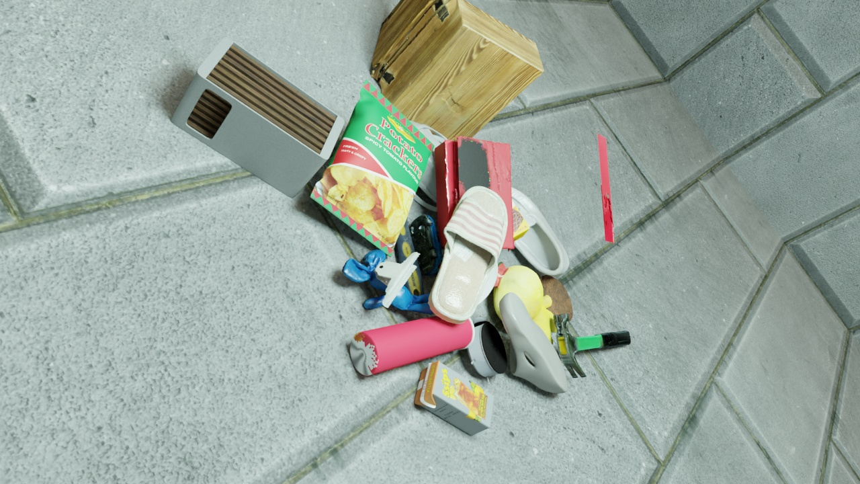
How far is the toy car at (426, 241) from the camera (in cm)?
116.1
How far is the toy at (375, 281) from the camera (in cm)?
104.7
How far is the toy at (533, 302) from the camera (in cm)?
123.3
